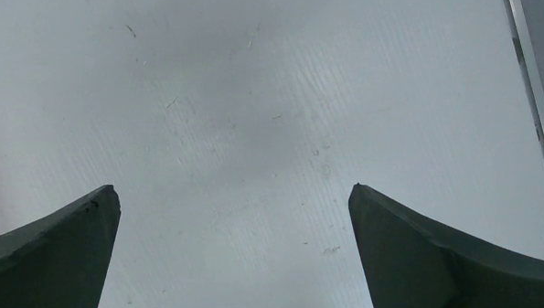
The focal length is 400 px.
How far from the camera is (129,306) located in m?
0.365

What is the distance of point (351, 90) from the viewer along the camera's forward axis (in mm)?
340

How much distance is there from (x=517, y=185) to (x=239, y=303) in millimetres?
274

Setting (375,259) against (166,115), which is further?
(166,115)

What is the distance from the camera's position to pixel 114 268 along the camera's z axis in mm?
356

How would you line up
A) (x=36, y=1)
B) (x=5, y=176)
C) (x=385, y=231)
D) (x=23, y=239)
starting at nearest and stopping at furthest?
(x=23, y=239), (x=385, y=231), (x=36, y=1), (x=5, y=176)

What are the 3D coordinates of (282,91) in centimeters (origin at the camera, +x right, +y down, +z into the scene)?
(0.8, -5.3, 33.5)

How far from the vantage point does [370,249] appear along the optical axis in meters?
0.132

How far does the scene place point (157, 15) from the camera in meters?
0.315

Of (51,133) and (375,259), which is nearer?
(375,259)

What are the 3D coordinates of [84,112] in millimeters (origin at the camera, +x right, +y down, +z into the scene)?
(-162, -35, 326)

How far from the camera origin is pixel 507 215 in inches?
14.73

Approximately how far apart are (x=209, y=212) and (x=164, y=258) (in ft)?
0.202

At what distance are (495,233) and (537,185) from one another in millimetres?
55

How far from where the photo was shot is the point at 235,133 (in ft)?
1.115

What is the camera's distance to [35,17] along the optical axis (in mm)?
308

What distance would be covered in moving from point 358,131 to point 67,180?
0.260 m

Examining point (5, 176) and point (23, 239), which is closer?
point (23, 239)

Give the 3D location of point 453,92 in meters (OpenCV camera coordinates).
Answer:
(0.153, -0.052, 0.347)

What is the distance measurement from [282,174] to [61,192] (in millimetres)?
198

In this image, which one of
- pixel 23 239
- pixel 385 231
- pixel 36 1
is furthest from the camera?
pixel 36 1

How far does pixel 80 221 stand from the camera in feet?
0.359

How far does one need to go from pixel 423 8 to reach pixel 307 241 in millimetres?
222
